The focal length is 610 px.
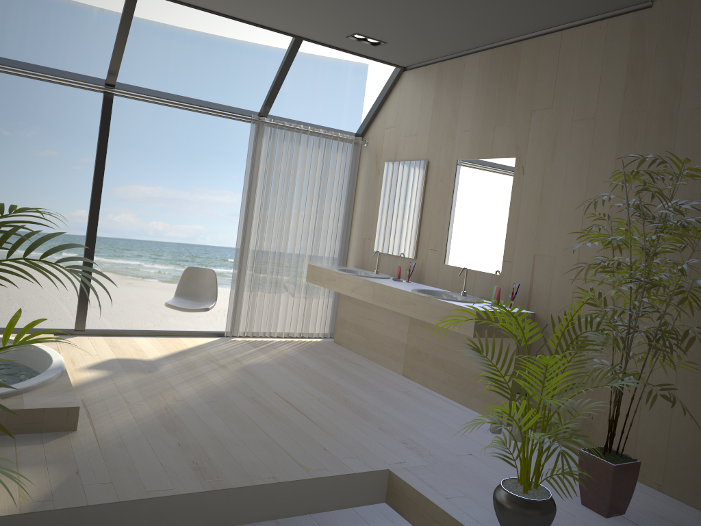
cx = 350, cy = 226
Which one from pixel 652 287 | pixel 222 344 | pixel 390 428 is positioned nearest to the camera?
pixel 652 287

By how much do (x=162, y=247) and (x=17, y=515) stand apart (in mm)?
13519

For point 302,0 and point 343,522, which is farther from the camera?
point 302,0

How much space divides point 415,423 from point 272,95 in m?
3.23

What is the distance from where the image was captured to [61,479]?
2556 millimetres

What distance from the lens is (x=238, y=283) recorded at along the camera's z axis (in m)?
5.71

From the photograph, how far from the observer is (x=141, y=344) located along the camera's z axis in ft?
16.5

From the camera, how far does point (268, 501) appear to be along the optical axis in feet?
9.06

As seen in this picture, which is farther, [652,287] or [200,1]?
[200,1]

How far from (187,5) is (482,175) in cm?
265

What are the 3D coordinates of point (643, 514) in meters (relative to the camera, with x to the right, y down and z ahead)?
(1.43, 1.40, 2.95)

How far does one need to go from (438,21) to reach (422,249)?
6.22 feet

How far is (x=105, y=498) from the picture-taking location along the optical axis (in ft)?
8.03

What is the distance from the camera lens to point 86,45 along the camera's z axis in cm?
1431

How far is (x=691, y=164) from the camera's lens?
130 inches

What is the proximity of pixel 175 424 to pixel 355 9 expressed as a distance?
3.02 metres

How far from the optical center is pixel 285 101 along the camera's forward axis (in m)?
16.0

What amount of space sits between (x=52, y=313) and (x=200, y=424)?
12.6 metres

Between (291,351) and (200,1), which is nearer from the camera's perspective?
(200,1)

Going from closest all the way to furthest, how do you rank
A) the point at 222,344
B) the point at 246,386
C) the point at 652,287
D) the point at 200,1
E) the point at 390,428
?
the point at 652,287
the point at 390,428
the point at 246,386
the point at 200,1
the point at 222,344

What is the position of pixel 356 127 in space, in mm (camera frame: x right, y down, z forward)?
(158, -2694, 16404)

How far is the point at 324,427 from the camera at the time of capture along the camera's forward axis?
3595 millimetres

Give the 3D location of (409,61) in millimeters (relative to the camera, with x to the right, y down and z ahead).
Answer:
(537, -1511, 5563)
